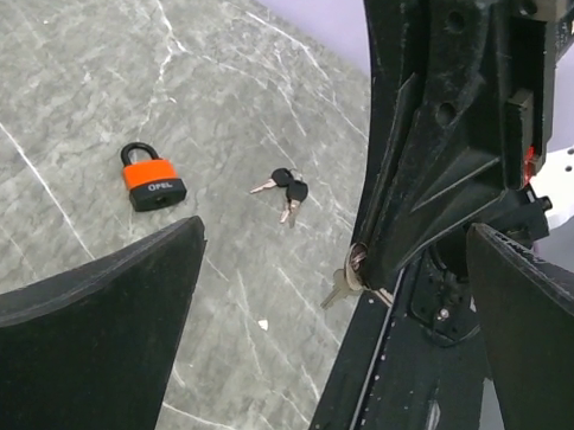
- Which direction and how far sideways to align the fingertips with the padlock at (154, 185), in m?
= left by 0.171
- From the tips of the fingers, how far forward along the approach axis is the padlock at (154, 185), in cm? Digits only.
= 17.1
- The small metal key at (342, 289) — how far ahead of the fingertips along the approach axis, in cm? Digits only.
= 0.9
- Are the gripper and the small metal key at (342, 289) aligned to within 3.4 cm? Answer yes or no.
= No
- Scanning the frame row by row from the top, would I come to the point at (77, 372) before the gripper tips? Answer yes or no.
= No
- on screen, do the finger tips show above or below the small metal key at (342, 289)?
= Above
